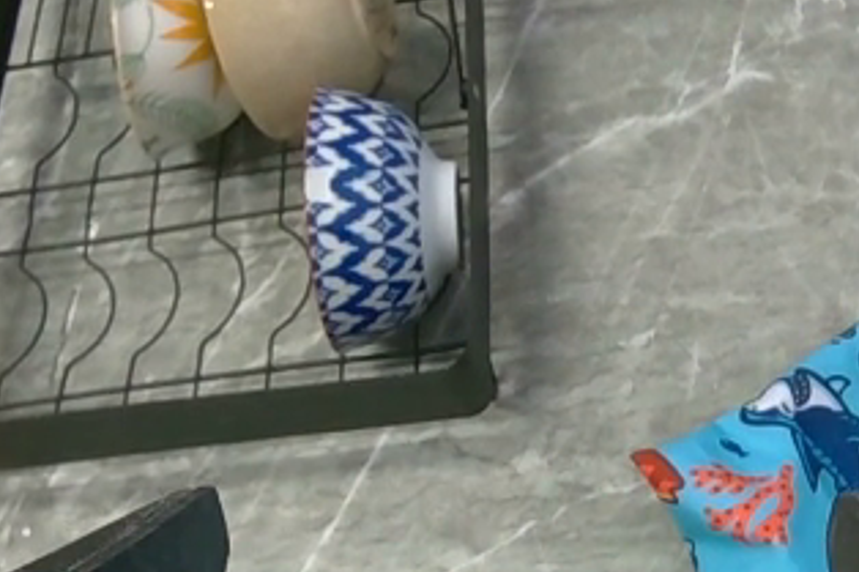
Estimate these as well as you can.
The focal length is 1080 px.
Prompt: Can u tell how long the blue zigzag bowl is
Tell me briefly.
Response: About 9.8 cm.

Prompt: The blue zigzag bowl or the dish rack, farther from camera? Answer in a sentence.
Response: The dish rack is further.

